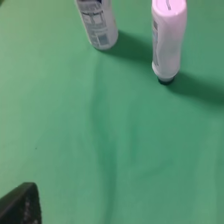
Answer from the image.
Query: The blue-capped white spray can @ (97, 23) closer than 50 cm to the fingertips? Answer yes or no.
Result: yes
